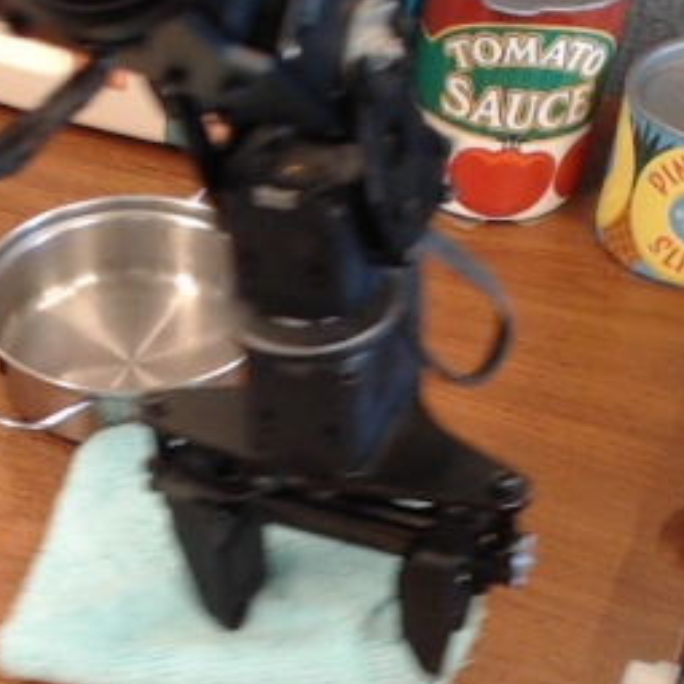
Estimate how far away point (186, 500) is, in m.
0.41
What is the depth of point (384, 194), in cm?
32.2
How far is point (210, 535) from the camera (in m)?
0.42
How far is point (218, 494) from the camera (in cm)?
41.4
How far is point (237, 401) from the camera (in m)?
0.41
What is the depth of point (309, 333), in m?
0.35
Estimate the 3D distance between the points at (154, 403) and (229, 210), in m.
0.08
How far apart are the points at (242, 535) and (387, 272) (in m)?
0.11
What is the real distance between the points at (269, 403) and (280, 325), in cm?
2.4
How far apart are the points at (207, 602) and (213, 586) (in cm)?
0.9
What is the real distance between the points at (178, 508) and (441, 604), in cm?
7.1
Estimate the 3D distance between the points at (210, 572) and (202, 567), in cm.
0.3
